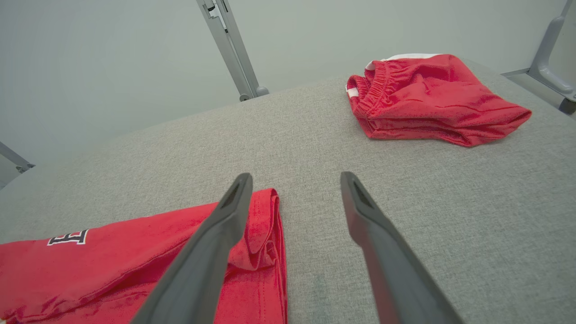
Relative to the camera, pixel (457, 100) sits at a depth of 22.4 centimeters.
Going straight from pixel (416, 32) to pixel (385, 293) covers 80.8 centimeters.
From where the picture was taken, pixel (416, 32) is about 65.0 centimeters away.
